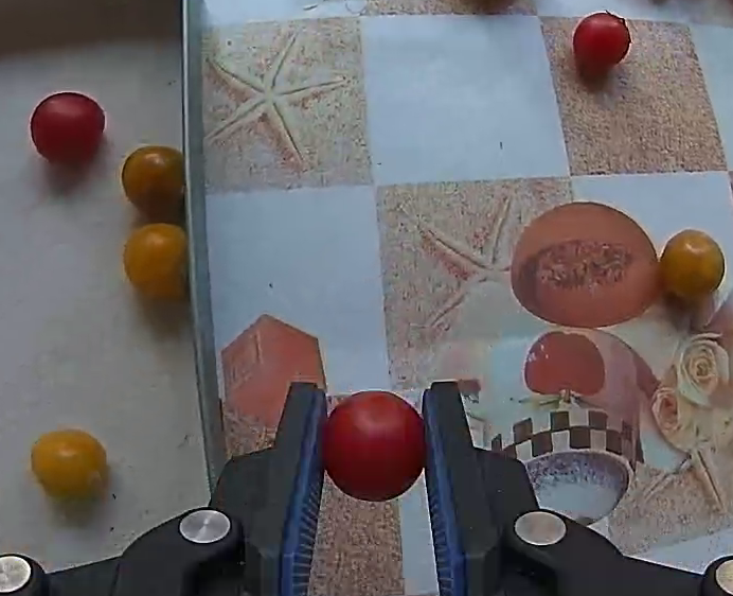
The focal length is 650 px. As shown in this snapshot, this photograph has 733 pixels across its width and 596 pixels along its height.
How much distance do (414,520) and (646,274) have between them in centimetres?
11.1

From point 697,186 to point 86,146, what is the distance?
0.696 ft

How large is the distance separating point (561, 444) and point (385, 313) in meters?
0.070

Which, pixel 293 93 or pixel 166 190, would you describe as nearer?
pixel 166 190

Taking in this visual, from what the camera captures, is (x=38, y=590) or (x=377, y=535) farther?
(x=377, y=535)

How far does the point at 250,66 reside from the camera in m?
0.212

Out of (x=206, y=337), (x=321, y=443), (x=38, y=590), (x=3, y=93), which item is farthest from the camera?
(x=3, y=93)

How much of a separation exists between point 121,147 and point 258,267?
0.203 ft

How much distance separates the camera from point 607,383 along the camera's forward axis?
0.658ft

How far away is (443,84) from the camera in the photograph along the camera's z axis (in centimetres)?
21.5

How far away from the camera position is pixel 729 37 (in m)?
0.227

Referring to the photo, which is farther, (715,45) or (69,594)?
(715,45)

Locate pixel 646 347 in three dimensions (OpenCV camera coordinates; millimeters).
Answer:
(93, 18, 204)

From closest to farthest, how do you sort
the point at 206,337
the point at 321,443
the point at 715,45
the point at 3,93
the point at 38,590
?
the point at 38,590 < the point at 321,443 < the point at 206,337 < the point at 3,93 < the point at 715,45

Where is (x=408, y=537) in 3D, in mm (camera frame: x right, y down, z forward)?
(12, 73, 190)

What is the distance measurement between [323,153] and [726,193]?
0.148 meters

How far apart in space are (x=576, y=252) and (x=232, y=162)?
117mm

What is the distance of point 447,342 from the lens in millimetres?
201

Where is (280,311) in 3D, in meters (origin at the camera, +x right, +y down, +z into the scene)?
(-0.026, 0.004, 0.199)

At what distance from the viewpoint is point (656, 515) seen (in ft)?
0.639

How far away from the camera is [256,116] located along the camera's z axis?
20.9cm

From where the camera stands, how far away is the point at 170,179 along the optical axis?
0.605 ft

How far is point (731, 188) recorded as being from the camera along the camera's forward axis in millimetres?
216
